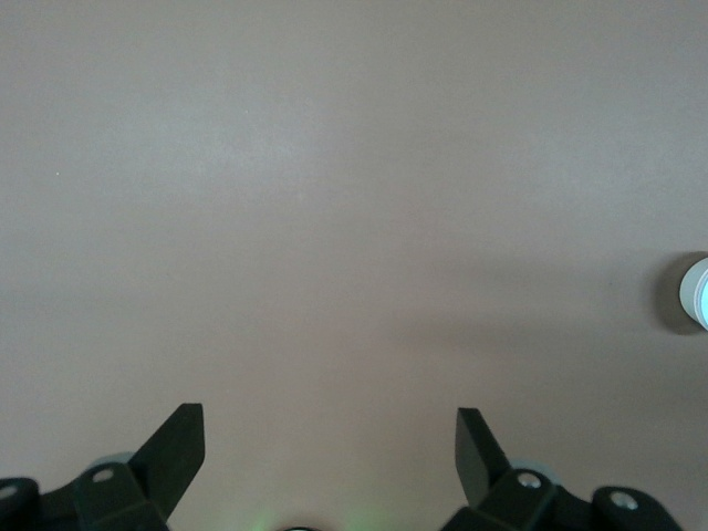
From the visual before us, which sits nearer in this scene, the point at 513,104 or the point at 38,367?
the point at 513,104

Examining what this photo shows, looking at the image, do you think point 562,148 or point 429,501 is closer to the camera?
point 562,148

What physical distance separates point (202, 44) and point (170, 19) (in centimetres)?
5.3

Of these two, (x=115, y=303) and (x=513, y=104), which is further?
(x=115, y=303)

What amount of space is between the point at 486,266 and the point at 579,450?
12.60 inches

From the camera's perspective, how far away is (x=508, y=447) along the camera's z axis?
64.4 cm

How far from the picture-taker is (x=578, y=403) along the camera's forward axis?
24.87 inches

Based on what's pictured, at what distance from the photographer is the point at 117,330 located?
2.076 feet

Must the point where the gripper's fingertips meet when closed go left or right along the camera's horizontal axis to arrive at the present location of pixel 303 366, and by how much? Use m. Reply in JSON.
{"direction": "left", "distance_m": 0.069}

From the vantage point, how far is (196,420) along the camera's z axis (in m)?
0.14

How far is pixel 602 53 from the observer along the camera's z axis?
55.9 centimetres

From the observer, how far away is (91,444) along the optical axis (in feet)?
2.17

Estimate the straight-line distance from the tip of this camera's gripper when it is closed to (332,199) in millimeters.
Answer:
462

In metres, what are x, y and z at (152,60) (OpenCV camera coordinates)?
(-0.278, -0.284, 0.574)

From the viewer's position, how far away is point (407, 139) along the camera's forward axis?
0.58m

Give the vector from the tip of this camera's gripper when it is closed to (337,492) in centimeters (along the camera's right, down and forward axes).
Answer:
(-2.0, 28.5, 50.0)

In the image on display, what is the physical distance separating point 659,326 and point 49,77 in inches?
36.38

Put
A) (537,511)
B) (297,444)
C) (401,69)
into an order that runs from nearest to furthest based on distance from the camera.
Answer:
(537,511), (401,69), (297,444)

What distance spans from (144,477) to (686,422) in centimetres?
77.0

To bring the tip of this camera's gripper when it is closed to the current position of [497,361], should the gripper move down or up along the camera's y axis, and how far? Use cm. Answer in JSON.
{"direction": "down", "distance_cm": 7.1}

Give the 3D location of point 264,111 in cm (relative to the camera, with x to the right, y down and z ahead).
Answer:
(-12.6, -21.6, 58.1)

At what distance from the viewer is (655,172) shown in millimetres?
580

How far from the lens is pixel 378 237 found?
60.3cm

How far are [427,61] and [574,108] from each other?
0.681 feet

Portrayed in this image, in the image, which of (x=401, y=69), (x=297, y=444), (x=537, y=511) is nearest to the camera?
(x=537, y=511)

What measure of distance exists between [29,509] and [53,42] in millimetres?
686

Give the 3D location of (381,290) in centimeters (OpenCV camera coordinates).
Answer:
(3.4, 2.9, 61.4)
